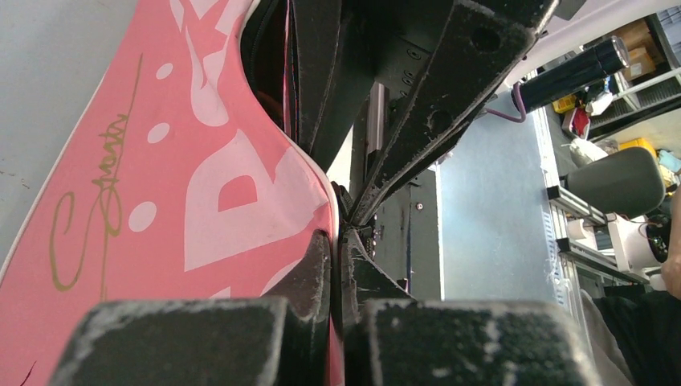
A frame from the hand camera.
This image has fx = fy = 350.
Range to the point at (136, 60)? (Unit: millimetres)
296 millimetres.
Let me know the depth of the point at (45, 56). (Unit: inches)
10.8 inches.
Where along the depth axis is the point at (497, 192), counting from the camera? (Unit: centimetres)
64.0 centimetres.
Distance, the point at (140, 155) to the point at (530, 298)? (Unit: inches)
24.8 inches.
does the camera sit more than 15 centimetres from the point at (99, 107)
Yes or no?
Yes.
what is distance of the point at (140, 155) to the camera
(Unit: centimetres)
25.8 centimetres.
